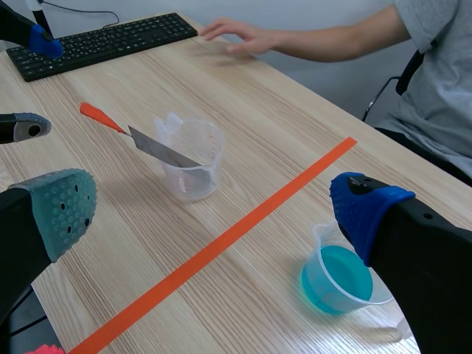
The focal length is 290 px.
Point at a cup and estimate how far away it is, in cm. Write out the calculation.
Location: (197, 139)
Endpoints: (186, 120), (202, 197)
Size in the image = sqrt((202 - 186)**2 + (197 - 120)**2) = 79 px
Real size ~ 11.3 cm
Depth = focal length * real size / size in the image = 290 * 11.3 / 79 = 41.5 cm
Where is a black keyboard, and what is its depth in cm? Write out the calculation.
Location: (99, 46)
Endpoints: (16, 66), (191, 27)
Size in the image = sqrt((191 - 16)**2 + (66 - 27)**2) = 179 px
Real size ~ 40.3 cm
Depth = focal length * real size / size in the image = 290 * 40.3 / 179 = 65.3 cm
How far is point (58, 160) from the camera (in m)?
0.451
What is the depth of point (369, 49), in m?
0.698
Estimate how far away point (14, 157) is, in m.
0.445
